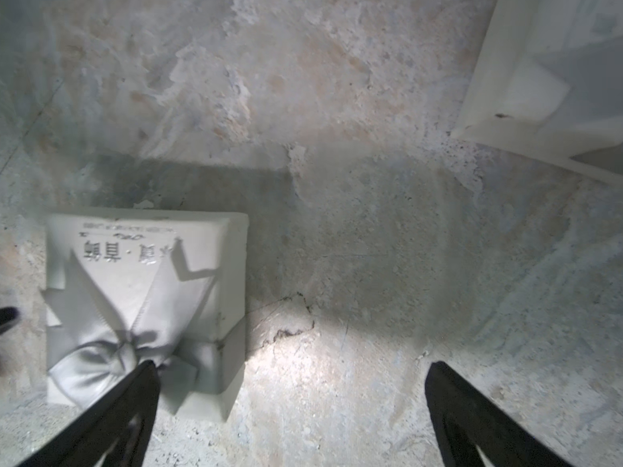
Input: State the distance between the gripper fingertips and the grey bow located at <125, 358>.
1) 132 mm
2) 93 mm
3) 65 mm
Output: 3)
